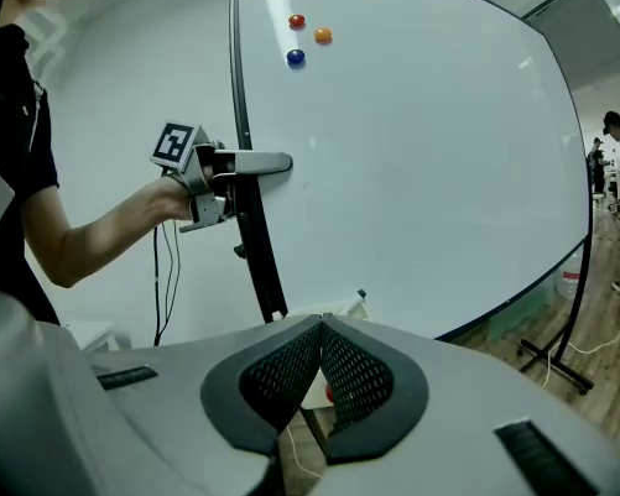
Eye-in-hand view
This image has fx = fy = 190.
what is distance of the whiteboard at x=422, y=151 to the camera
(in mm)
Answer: ~251 millimeters.
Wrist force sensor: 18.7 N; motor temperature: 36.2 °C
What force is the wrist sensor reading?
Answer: The wrist force sensor reads 18.7 N.
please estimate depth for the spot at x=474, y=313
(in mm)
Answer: ~313 millimeters.
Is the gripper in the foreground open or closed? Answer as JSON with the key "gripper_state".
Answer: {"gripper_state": "closed"}
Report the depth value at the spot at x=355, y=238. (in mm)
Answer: ~281 millimeters.
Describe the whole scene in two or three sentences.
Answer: A large whiteboard on a black stand fills much of the view, with small round red, orange and blue pieces near its top left. On the left, a person in dark clothing holds a gripper with a black-and-white square marker against the board's frame. The camera's own gray gripper with black textured pads is in the foreground, and people can be seen in the background at the far right.
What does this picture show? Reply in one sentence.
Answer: A gripper's jaws point toward a black-framed whiteboard with a few colored round magnets on it, while a person on the left holds another gripper device at the board's edge.
